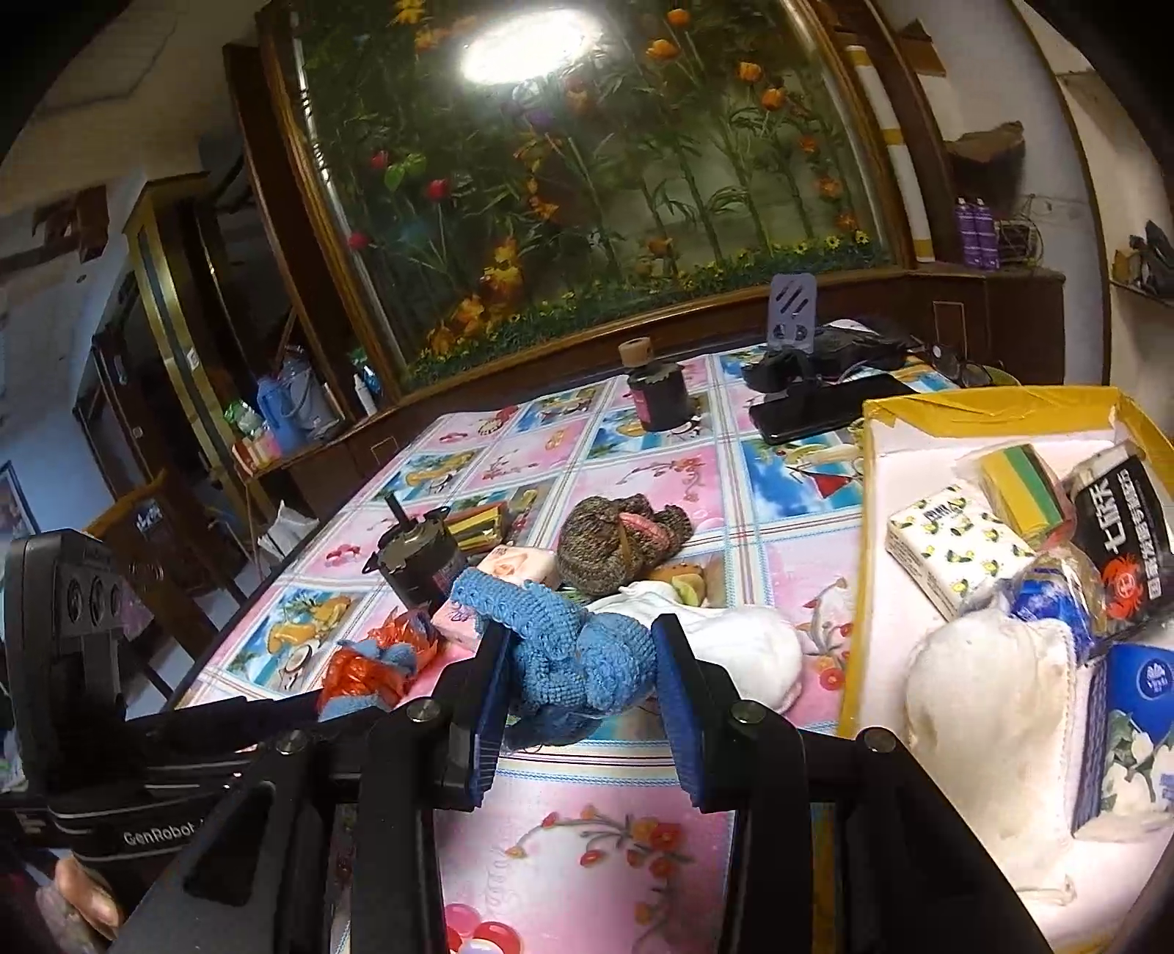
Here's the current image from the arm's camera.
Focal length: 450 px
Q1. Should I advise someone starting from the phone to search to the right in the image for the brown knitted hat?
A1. No.

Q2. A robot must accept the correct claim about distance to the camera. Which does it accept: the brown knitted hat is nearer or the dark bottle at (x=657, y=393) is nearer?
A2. The brown knitted hat is nearer.

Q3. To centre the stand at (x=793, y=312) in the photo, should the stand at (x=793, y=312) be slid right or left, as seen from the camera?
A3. Left.

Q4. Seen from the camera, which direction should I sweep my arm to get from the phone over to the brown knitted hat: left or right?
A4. Left.

